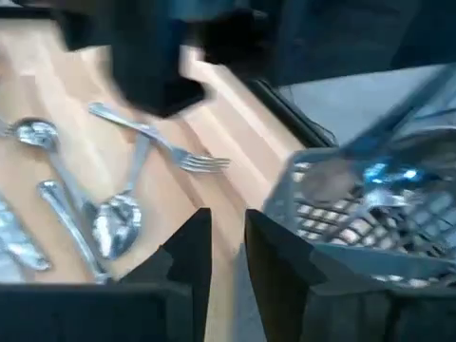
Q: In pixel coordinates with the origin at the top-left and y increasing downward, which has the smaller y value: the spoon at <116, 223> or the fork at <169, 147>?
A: The fork
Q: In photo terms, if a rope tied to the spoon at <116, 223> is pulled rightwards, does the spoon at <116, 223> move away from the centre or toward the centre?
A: Toward the centre
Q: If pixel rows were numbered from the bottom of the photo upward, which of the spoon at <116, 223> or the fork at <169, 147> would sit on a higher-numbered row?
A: The fork
